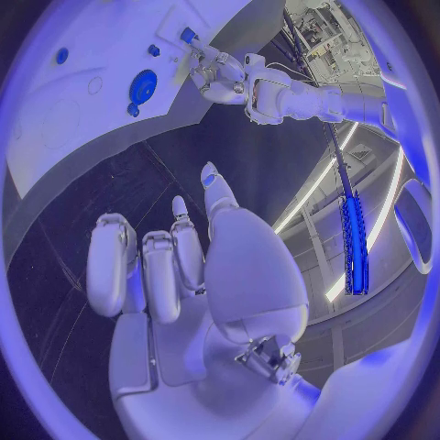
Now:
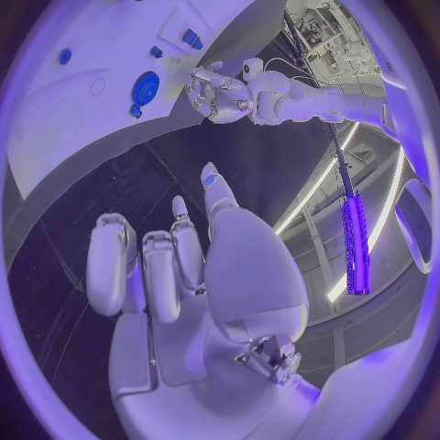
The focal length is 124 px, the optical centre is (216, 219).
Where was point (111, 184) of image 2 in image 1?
[109, 183]
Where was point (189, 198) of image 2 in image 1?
[188, 197]
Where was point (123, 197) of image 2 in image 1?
[121, 196]
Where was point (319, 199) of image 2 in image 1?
[318, 199]
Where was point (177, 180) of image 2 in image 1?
[176, 179]
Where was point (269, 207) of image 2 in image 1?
[268, 207]
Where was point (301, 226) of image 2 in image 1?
[300, 226]
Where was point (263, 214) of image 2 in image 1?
[262, 214]
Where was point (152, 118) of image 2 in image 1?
[150, 117]
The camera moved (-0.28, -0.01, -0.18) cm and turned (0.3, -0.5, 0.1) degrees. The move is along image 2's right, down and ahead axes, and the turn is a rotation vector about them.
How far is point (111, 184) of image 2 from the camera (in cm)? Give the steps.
Match in image 1: (109, 183)
Lens distortion: too large to triangulate
Depth ~ 56.6 cm
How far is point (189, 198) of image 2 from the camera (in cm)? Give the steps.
Match in image 1: (188, 197)
Lens distortion: small
Corrected for the turn = (188, 197) rotated by (-0.3, 0.5, -0.1) degrees = (189, 198)
Parallax in x = 189 - 189 = 0 px, too small to triangulate
Depth ~ 102.1 cm
